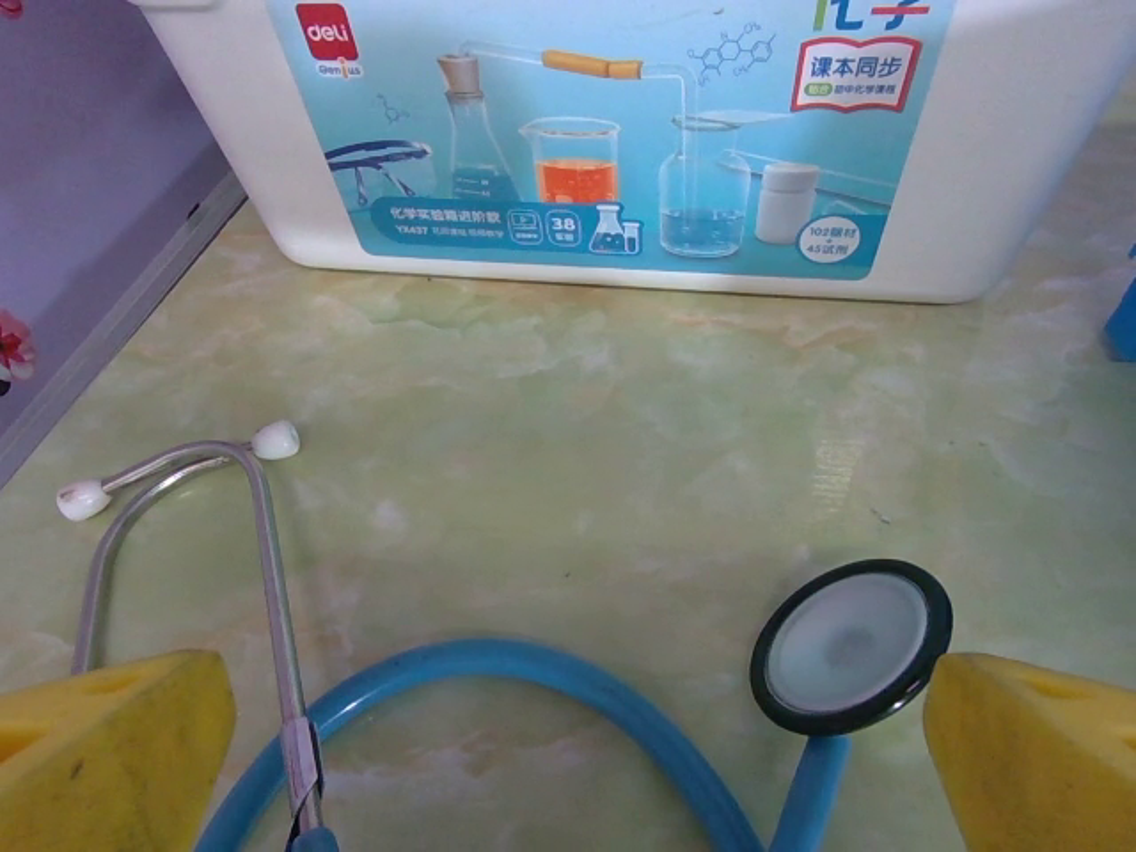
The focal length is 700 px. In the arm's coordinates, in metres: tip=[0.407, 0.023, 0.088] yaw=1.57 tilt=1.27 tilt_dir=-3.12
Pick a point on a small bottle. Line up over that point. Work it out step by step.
Small bottle: at (787, 199)
Going straight down, the gripper lands at: (599, 800)
Gap right in the picture ~ 0.062 m
Gap up in the picture ~ 0.156 m
Picture right, in the arm's axes = (cos(yaw), sin(yaw)) = (cos(1.57), sin(1.57)) = (0.001, 1.000)
Picture up, in the arm's axes = (-sin(yaw), cos(yaw)) = (-1.000, 0.001)
Move = gap right * picture right + gap up * picture up = 0.062 * (0.001, 1.000) + 0.156 * (-1.000, 0.001) = (-0.156, 0.062) m
Target = tip + move = (0.407, 0.023) + (-0.156, 0.062) = (0.251, 0.085) m
Distance to move = sqrt((-0.156)**2 + 0.062**2) = 0.168 m
Lined up before moving (within 0.02 m)? 0.168 >= 0.02, so no
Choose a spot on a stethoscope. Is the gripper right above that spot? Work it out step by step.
Stethoscope: at (845, 652)
Going straight down, the gripper lands at: (599, 800)
Gap right in the picture ~ 0.053 m
Gap up in the picture ~ 0.023 m
Picture right, in the arm's axes = (cos(yaw), sin(yaw)) = (cos(1.57), sin(1.57)) = (0.001, 1.000)
Picture up, in the arm's axes = (-sin(yaw), cos(yaw)) = (-1.000, 0.001)
Move = gap right * picture right + gap up * picture up = 0.053 * (0.001, 1.000) + 0.023 * (-1.000, 0.001) = (-0.023, 0.053) m
Target = tip + move = (0.407, 0.023) + (-0.023, 0.053) = (0.384, 0.076) m
Distance to move = sqrt((-0.023)**2 + 0.053**2) = 0.058 m
Lined up (within 0.02 m)? 0.058 >= 0.02, so no
